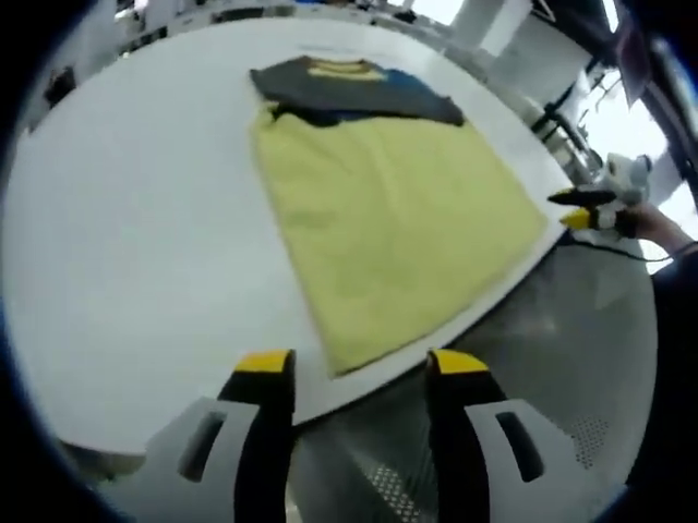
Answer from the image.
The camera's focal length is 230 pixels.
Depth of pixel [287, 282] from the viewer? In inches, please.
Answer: Maybe 5.5 inches.
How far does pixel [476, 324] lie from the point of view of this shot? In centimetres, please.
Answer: Estimated at 17.1 centimetres.
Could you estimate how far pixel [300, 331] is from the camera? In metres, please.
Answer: Close to 0.129 metres.
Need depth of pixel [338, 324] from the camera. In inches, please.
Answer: The depth is 5.4 inches.
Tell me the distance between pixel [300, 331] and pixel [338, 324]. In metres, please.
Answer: My estimate is 0.024 metres.
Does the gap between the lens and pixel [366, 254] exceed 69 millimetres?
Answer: yes
